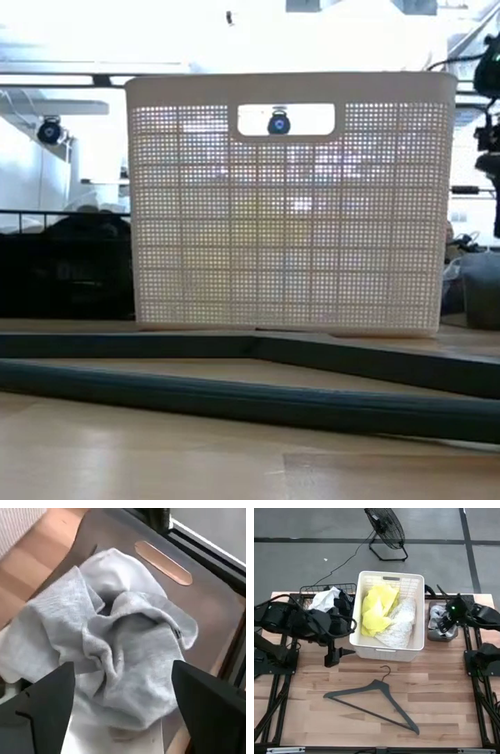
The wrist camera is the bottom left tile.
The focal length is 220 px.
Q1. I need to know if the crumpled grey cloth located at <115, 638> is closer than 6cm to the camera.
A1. nope

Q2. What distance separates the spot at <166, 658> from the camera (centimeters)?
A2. 16.0cm

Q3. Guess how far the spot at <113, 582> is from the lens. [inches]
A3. 6.8in

